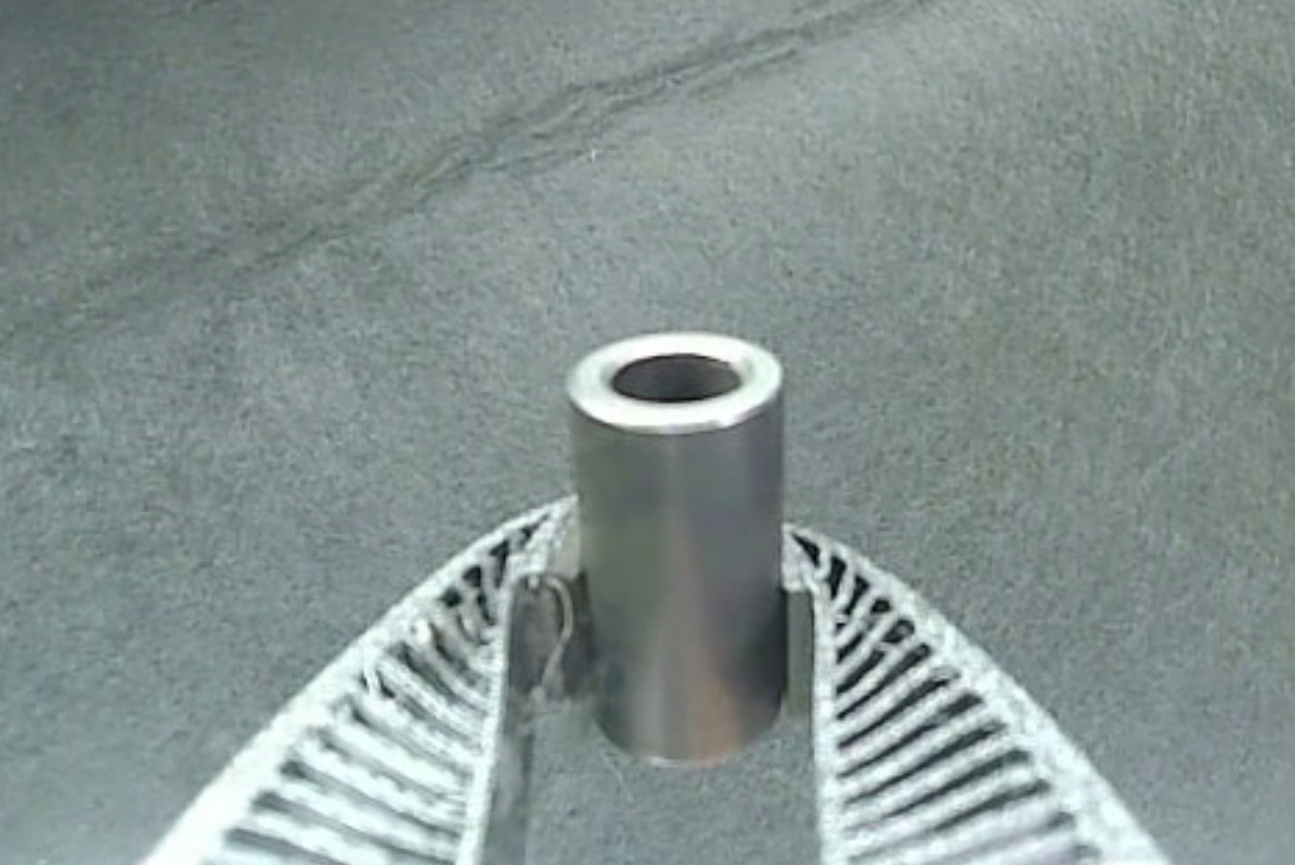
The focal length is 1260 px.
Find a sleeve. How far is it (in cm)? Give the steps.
Pixel: (671, 524)
Endpoints: (579, 547), (782, 547)
Size in the image = 782 - 579 = 203 px
Actual size: about 2.0 cm
Distance from the camera = focal length * actual size / size in the image = 1260 * 2.0 / 203 = 12.4 cm
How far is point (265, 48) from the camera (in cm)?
31.8
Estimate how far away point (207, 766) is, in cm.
23.2
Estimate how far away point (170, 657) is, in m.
0.240
